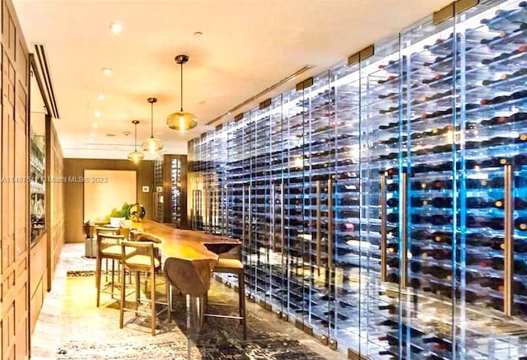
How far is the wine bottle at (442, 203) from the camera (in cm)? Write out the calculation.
Edge pixels: (430, 201), (451, 201)
Real size ≈ 14.1 cm
Size in the image = 451 - 430 = 21 px
Focal length ≈ 440 px
Depth = focal length · real size / size in the image = 440 · 14.1 / 21 = 295.4 cm
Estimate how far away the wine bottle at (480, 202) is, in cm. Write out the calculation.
Edge pixels: (466, 202), (495, 202)
Real size ≈ 17.8 cm
Size in the image = 495 - 466 = 29 px
Depth = focal length · real size / size in the image = 440 · 17.8 / 29 = 270.1 cm
